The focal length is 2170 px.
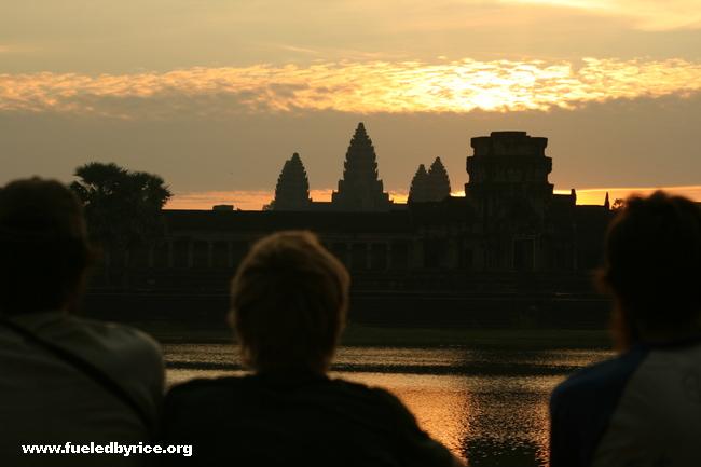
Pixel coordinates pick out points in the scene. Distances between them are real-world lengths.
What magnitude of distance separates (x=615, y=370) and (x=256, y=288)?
1066 millimetres

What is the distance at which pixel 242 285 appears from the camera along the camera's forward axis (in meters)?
6.32

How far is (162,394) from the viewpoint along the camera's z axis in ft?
21.2

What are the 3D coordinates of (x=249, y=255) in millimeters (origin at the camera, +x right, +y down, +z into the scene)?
(-299, 64, 6424)

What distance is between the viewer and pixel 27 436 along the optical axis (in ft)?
20.3

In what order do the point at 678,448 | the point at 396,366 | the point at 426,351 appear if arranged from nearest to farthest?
1. the point at 678,448
2. the point at 396,366
3. the point at 426,351

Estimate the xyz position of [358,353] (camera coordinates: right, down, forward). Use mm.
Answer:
(267, 3954, 71541)

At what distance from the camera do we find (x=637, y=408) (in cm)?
613

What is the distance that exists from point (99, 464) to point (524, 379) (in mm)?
50187

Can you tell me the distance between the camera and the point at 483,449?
3154 centimetres

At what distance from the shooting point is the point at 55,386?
621 cm

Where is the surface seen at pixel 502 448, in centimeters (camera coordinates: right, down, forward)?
(222, 315, 3176)

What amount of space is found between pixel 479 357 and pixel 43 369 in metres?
64.5

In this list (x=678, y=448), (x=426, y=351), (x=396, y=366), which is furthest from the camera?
(x=426, y=351)

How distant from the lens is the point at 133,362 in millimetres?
6345

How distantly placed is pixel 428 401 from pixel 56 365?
124ft

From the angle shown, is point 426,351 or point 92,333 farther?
point 426,351

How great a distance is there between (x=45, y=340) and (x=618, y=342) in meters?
1.73

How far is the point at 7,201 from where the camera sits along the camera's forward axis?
6.53 meters

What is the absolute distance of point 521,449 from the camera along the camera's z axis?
1244 inches

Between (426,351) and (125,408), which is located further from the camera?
(426,351)

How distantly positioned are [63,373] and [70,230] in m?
0.51

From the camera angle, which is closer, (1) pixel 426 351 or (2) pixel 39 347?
(2) pixel 39 347
